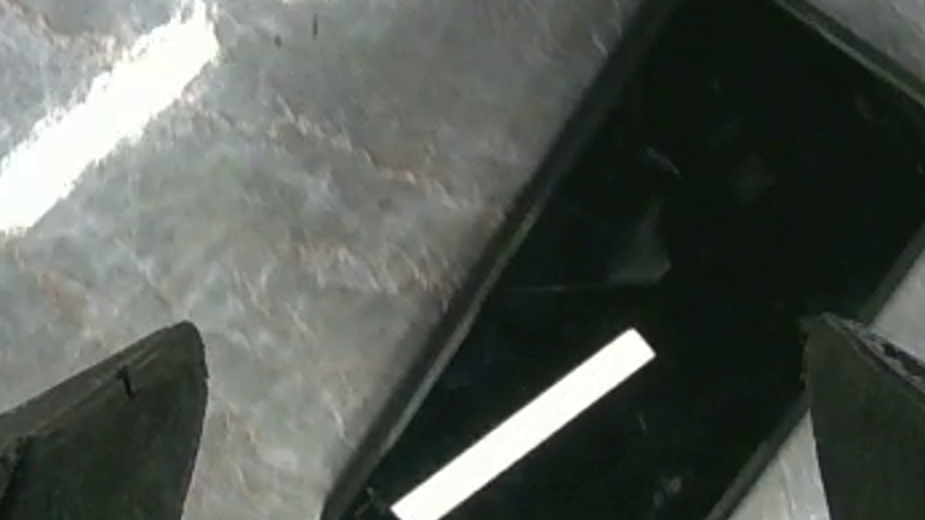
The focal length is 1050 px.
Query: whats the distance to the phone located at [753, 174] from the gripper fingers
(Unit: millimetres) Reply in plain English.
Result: 78 mm away.
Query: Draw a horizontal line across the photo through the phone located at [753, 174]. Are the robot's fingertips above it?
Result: No.
